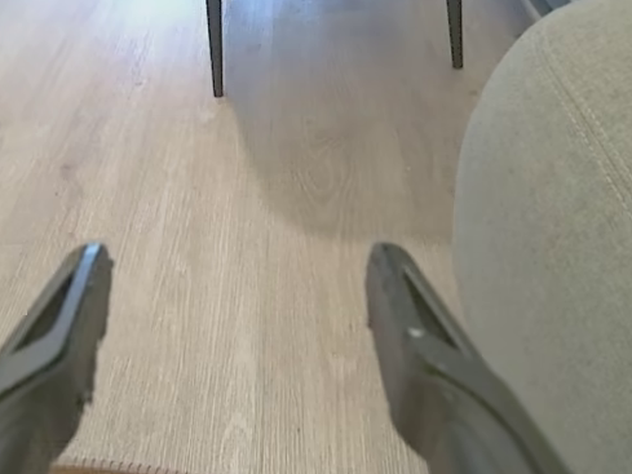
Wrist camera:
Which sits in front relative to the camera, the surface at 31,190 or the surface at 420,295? the surface at 420,295
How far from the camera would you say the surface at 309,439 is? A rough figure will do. 60 cm
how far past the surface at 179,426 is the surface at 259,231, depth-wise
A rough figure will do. 18 cm
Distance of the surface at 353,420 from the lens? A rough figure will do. 61 cm
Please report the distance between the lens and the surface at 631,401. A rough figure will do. 29 cm
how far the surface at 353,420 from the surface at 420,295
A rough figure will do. 53 cm
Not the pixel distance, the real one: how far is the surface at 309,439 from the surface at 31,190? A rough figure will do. 55 cm
